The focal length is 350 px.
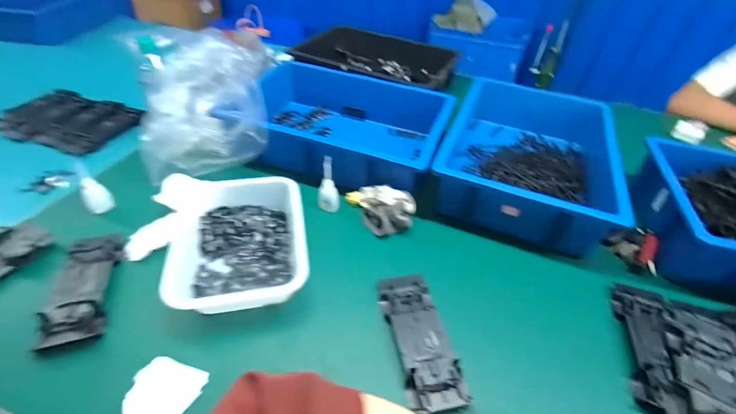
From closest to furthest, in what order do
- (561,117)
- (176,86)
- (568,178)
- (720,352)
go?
(720,352)
(176,86)
(568,178)
(561,117)

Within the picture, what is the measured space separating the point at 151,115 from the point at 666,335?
904 mm

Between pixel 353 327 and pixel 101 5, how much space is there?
67.34 inches

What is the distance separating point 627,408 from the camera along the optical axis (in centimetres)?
42.8

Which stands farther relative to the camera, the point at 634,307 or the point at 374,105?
the point at 374,105

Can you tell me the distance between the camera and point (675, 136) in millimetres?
915

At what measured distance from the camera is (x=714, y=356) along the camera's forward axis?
44.6 centimetres

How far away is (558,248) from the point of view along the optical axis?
63.2 cm

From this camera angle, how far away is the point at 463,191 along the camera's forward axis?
0.62 meters

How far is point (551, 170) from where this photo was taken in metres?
0.71

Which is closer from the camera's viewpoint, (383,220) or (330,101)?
(383,220)

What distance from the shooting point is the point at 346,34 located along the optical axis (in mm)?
1167

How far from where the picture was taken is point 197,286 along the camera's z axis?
0.52 m

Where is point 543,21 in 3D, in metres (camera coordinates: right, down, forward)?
(1.051, -1.112, 2.126)

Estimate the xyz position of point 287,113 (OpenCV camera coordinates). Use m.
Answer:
(-0.204, -0.238, 0.901)

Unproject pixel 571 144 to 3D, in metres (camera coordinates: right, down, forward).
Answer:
(0.495, -0.152, 0.862)

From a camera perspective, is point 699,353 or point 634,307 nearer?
point 699,353

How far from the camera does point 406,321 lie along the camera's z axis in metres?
0.49

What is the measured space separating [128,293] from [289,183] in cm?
28.8

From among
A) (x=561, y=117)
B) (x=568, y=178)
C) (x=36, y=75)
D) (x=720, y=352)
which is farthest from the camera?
(x=36, y=75)

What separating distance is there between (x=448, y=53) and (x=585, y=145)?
1.518ft

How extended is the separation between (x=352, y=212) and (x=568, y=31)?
2.23 metres

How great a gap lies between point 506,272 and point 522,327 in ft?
0.32
